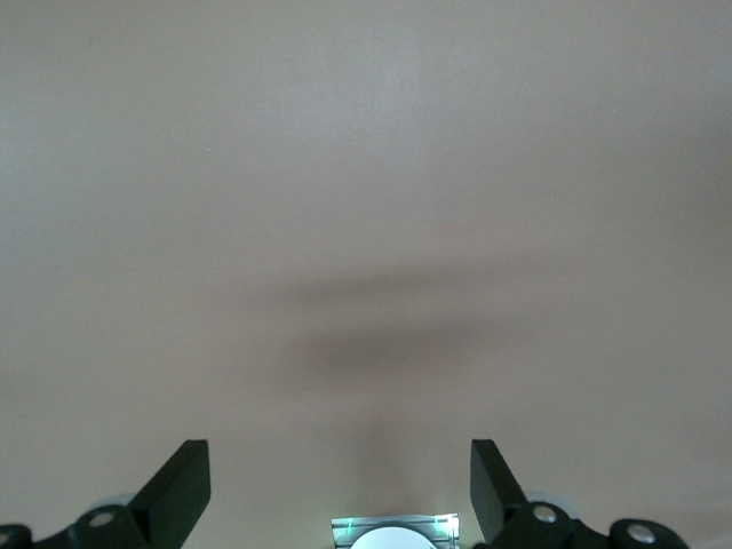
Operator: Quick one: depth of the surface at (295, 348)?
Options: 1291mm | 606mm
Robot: 606mm
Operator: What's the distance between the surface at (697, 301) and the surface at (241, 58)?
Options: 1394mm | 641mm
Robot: 641mm
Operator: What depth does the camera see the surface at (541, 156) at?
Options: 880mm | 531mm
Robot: 531mm
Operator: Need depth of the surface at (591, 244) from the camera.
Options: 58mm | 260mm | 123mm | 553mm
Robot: 553mm
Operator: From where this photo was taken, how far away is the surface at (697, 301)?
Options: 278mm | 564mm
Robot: 564mm
